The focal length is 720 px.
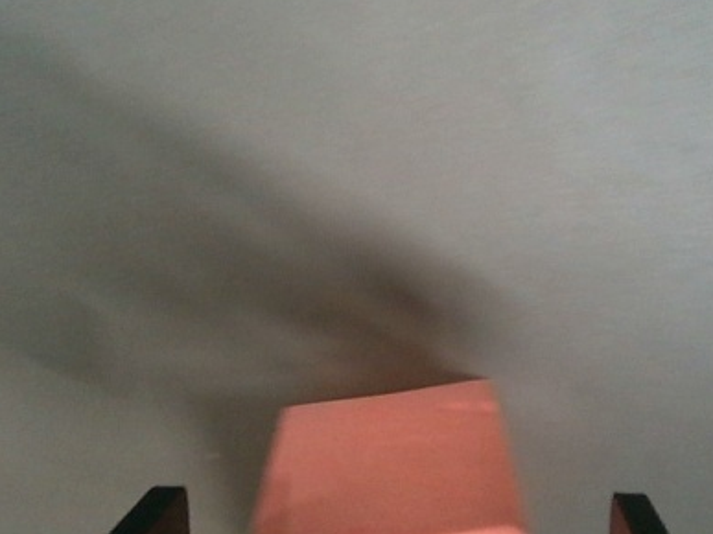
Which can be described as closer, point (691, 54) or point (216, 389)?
point (691, 54)

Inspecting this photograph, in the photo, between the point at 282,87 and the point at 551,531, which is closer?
the point at 282,87

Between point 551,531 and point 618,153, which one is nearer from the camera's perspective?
point 618,153

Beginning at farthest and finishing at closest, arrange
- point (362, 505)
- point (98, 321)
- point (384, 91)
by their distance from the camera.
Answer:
point (98, 321)
point (384, 91)
point (362, 505)

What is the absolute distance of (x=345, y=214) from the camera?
185mm

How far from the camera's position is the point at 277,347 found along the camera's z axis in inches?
7.76

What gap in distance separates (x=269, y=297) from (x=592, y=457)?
104 millimetres

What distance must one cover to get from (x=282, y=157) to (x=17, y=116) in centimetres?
6.4

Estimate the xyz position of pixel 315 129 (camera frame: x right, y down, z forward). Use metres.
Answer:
(-0.010, -0.034, 0.179)

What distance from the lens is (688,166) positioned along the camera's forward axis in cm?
17.5

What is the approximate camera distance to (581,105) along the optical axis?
17.3 cm

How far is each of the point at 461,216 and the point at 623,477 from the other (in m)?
0.095

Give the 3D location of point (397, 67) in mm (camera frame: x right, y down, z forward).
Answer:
(10, -48, 173)

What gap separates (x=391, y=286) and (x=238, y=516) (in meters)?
0.084

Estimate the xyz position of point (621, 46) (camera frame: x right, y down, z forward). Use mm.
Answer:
(65, -54, 168)

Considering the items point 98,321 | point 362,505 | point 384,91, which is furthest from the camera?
point 98,321

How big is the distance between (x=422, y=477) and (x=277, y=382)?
0.060 m

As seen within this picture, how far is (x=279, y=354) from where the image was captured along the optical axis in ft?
0.649

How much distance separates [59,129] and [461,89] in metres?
0.098

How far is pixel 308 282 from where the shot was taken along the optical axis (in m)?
0.191

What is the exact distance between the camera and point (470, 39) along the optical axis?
6.68 inches

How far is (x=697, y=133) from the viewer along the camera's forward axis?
17.3 cm

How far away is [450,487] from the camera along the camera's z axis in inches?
5.91
